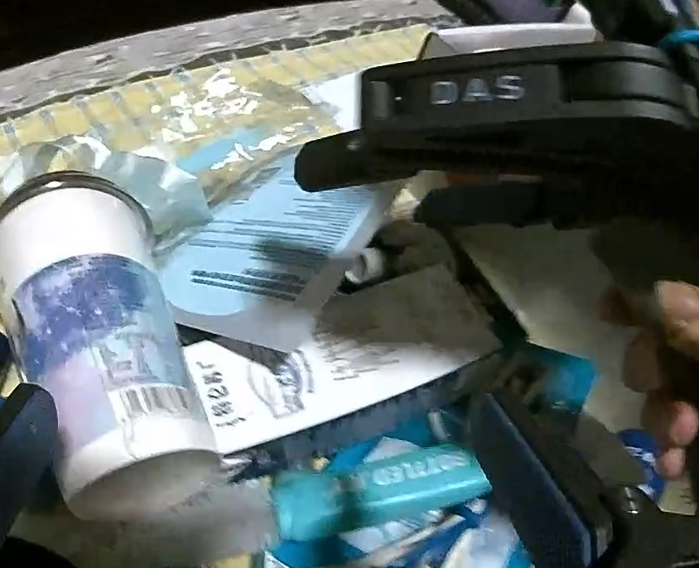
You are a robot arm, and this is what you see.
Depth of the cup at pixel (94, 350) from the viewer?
Its depth is about 14.6 cm.
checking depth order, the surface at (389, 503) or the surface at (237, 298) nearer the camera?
Looks like the surface at (389, 503).
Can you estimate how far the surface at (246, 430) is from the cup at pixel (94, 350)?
About 6.6 cm apart.
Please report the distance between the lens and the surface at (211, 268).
It's about 23.7 cm away.
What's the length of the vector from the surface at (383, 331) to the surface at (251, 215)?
About 10.0 cm.
